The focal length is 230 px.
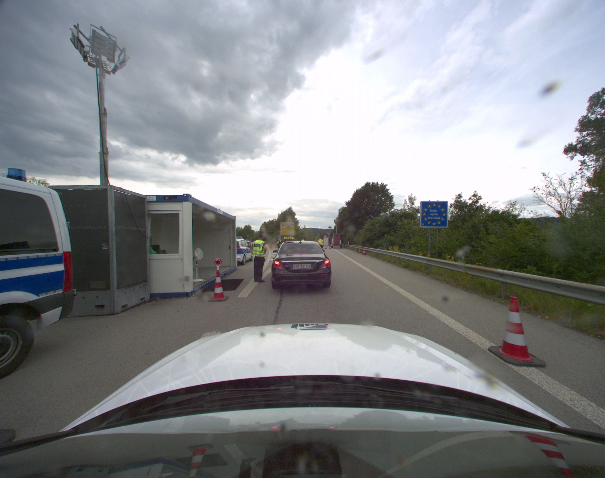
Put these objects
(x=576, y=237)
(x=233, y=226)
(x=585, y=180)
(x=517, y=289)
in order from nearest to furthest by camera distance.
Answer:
1. (x=517, y=289)
2. (x=576, y=237)
3. (x=585, y=180)
4. (x=233, y=226)

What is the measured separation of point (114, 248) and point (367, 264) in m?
11.8

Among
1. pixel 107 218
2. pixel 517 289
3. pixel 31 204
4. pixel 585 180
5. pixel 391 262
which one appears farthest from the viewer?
pixel 391 262

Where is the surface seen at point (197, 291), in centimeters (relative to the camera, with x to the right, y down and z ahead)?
(-320, 156, 664)

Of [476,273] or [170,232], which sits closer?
[476,273]

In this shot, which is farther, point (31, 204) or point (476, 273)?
point (476, 273)

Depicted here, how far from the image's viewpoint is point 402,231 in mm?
20814

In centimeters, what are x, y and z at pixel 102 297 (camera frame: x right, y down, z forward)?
(-428, 123, 474)

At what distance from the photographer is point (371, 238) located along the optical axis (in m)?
23.9

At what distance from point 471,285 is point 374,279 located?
9.62 feet

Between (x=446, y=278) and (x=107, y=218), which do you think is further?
(x=446, y=278)

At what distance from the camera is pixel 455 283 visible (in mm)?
7501

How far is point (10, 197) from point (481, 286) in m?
9.80

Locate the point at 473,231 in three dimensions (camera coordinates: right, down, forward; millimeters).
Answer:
(8665, -311, 11796)

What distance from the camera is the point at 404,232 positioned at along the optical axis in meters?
19.2

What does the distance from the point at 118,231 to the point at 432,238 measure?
689 inches

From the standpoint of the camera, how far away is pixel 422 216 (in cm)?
1299

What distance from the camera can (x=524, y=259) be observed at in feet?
25.1

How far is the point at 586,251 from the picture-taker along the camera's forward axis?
607 centimetres

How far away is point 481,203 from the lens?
1457 cm

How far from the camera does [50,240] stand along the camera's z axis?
10.1 ft

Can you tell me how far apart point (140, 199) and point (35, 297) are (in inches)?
142

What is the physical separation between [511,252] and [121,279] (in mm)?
11422
